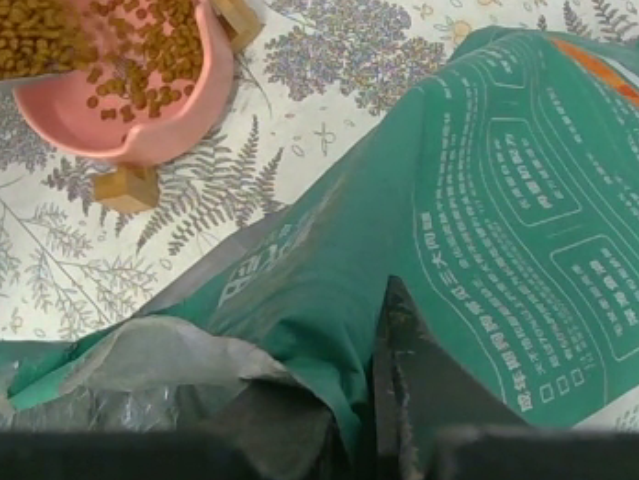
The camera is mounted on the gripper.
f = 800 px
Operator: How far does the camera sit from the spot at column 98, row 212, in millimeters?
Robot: ~510 millimeters.
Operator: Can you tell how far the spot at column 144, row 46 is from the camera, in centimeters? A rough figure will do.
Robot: ~49 centimeters.
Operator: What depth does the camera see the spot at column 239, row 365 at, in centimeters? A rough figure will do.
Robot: ~10 centimeters.
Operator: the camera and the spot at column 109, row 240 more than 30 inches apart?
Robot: No.
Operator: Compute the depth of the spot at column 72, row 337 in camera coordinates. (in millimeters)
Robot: ~499 millimeters.
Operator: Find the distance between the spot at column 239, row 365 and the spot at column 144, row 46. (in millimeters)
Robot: ~419 millimeters.
